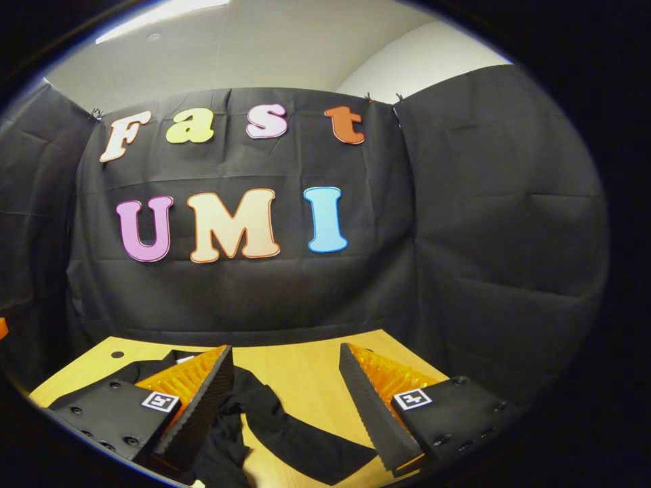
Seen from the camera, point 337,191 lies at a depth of 92.3 centimetres.
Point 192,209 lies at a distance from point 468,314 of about 119.4 centimetres.
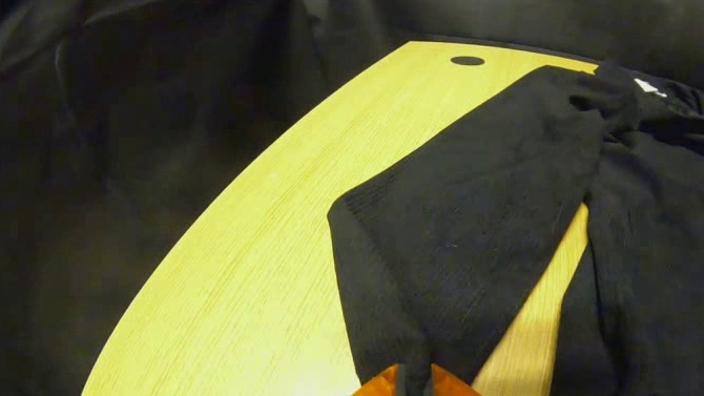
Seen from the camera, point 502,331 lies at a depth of 12.9 centimetres.
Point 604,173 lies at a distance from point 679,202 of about 6.4 centimetres.
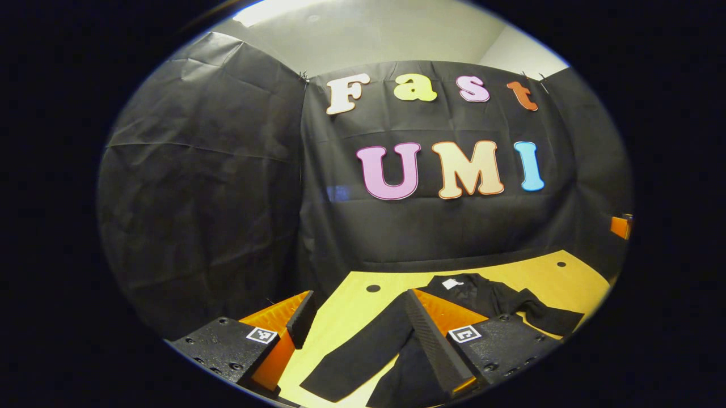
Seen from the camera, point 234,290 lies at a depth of 37.6 centimetres.
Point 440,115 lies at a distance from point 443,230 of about 62.8 centimetres.
